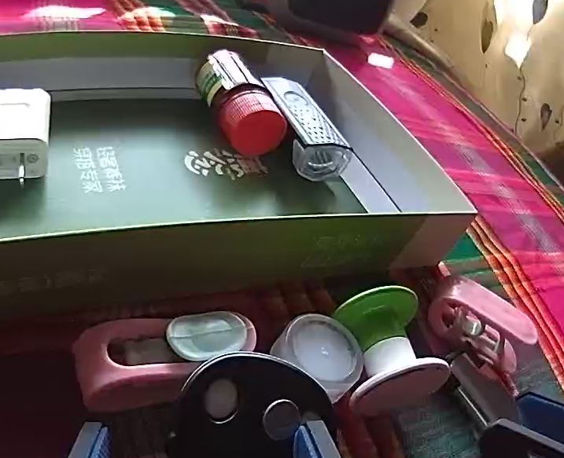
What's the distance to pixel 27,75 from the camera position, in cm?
21.0 centimeters
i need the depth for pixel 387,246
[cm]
19.0 centimeters
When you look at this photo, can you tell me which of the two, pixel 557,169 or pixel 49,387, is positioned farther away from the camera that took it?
Pixel 557,169
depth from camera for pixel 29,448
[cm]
10.4 centimeters
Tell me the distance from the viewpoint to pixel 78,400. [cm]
11.9 centimeters
